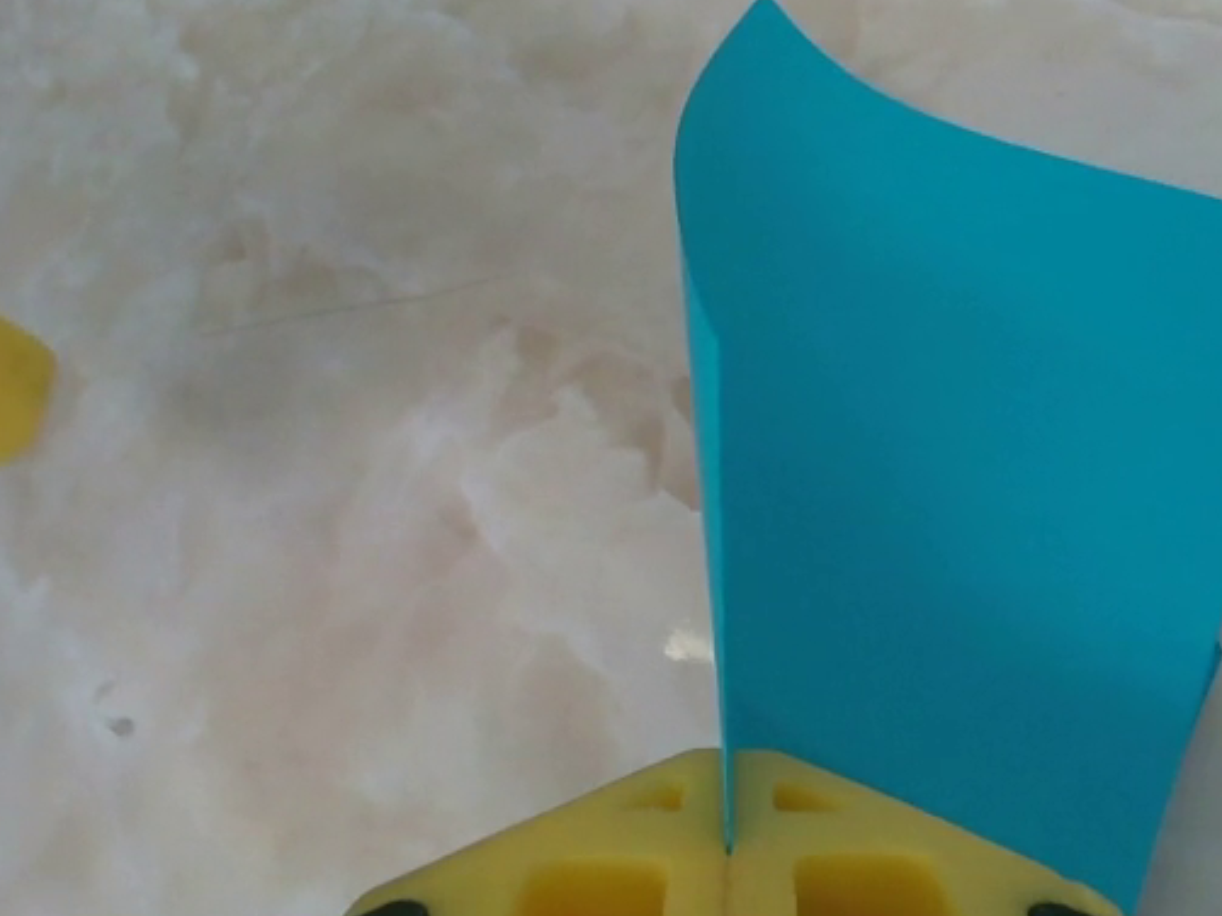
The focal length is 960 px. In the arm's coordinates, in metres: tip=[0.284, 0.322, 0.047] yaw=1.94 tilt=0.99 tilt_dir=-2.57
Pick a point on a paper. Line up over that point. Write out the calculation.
Paper: pixel (972, 501)
Going straight down, the gripper lands at: (821, 841)
Gap right in the picture: about 0.026 m
Gap up in the picture: about 0.045 m
Picture right, in the arm's axes = (cos(yaw), sin(yaw)) = (cos(1.94), sin(1.94)) = (-0.361, 0.933)
Picture up, in the arm's axes = (-sin(yaw), cos(yaw)) = (-0.933, -0.361)
Move = gap right * picture right + gap up * picture up = 0.026 * (-0.361, 0.933) + 0.045 * (-0.933, -0.361) = (-0.051, 0.008) m
New position = tip + move = (0.284, 0.322) + (-0.051, 0.008) = (0.233, 0.330) m
Length of the move = sqrt((-0.051)^2 + 0.008^2) = 0.052 m
Lined up already (within 0.02 m)? 0.052 >= 0.02, so no
